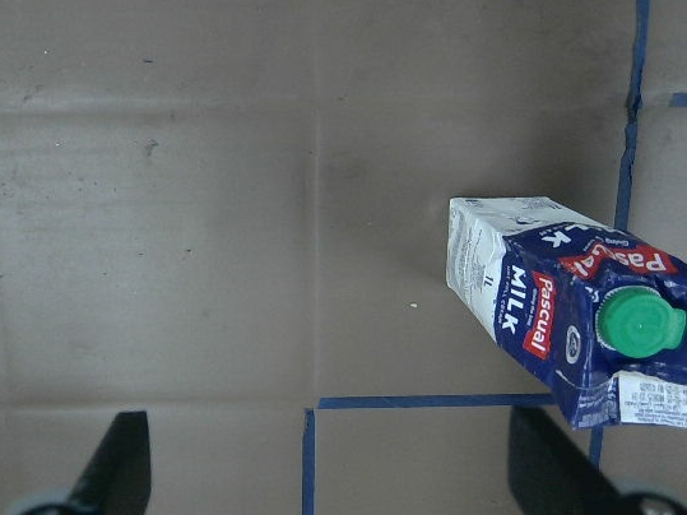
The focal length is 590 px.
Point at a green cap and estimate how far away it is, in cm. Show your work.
Pixel: (637, 324)
Endpoints: (641, 287), (641, 357)
Apparent size = 357 - 287 = 70 px
Physical size ≈ 3.1 cm
Distance from the camera = focal length · physical size / apparent size = 590 · 3.1 / 70 = 26.1 cm
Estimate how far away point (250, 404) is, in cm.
47.4
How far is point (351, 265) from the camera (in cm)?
45.3
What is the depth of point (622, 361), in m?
0.272
